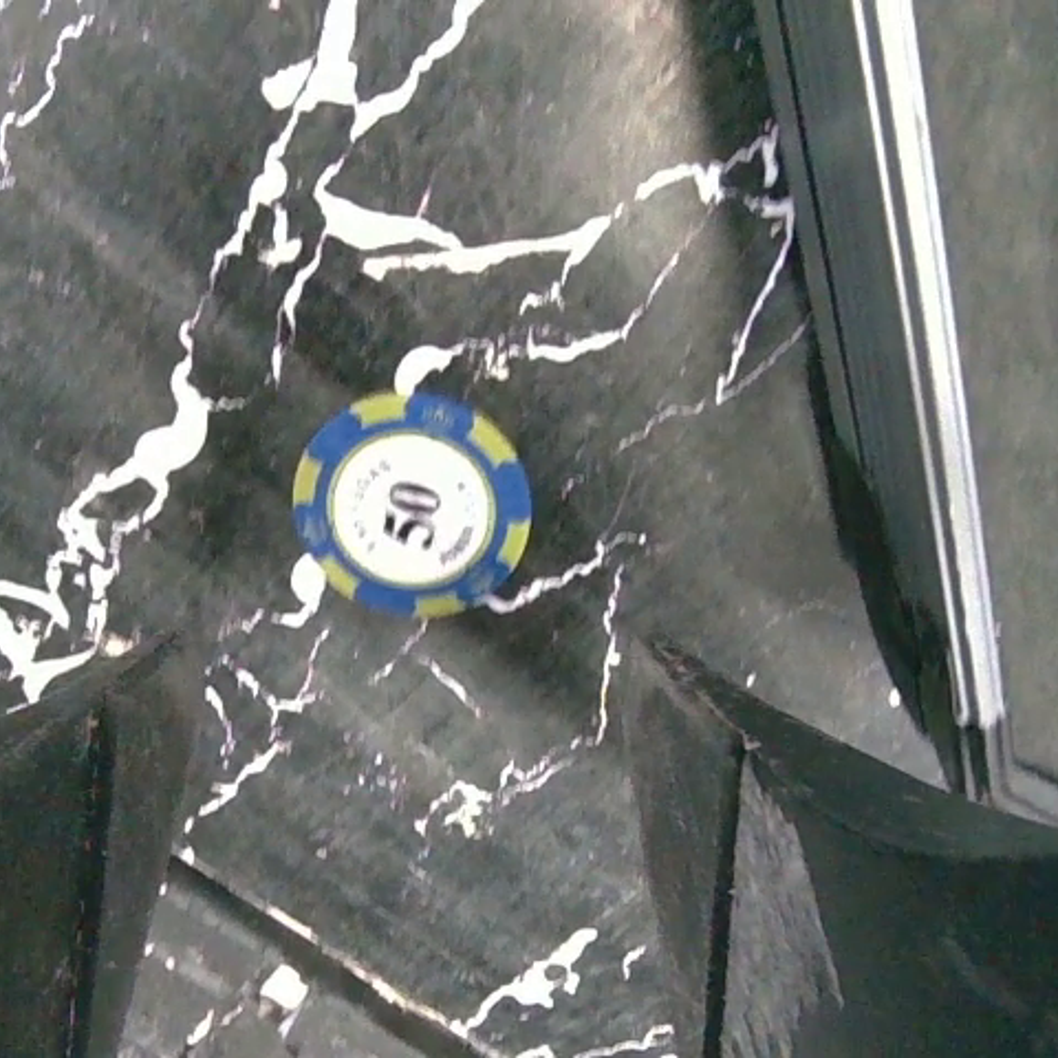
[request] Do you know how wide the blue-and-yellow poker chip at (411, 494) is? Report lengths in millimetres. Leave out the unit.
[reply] 40
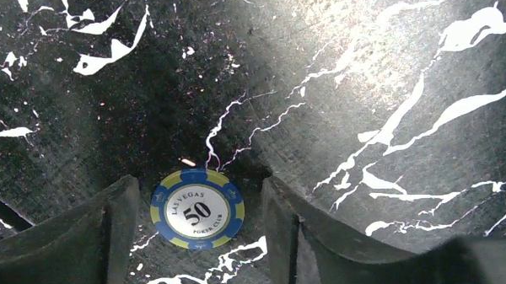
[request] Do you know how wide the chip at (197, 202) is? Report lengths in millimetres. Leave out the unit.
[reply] 40
